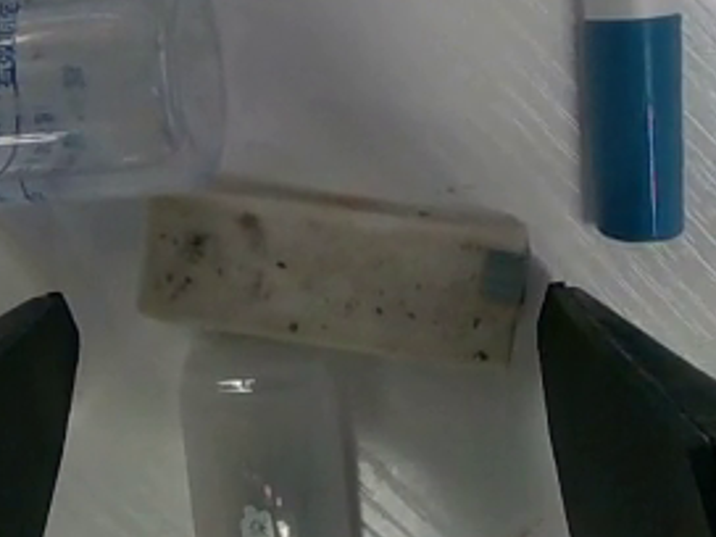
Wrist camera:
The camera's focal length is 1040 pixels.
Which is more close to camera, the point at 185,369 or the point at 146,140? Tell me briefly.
That would be the point at 146,140.

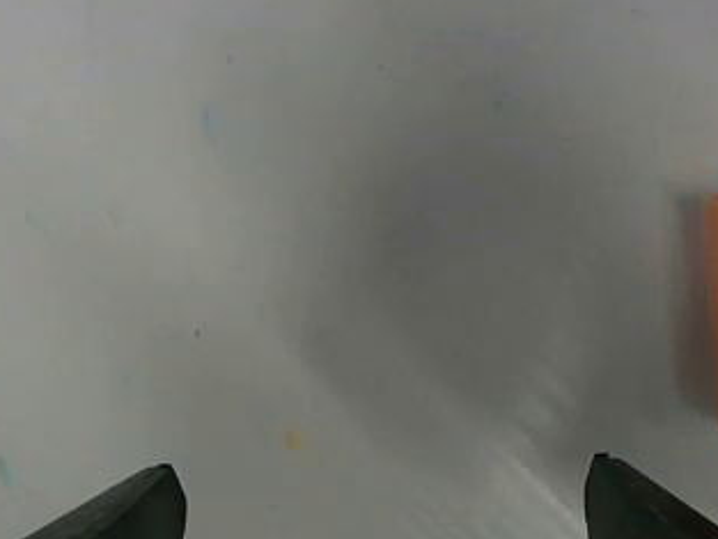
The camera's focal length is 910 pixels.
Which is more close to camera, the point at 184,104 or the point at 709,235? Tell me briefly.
That would be the point at 709,235.

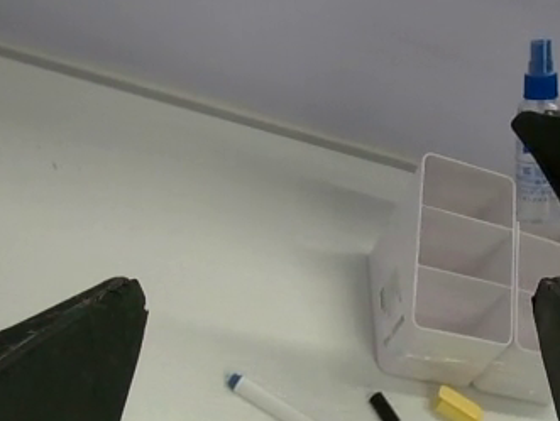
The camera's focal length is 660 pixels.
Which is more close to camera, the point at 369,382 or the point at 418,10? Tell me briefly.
That would be the point at 369,382.

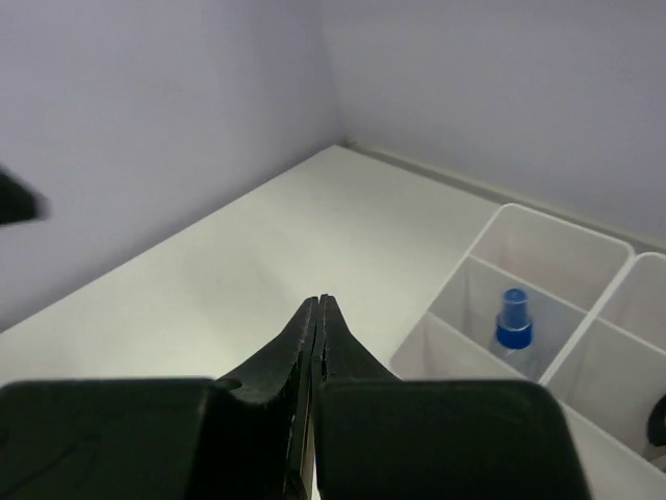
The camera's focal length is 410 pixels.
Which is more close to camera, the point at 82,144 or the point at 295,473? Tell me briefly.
That would be the point at 295,473.

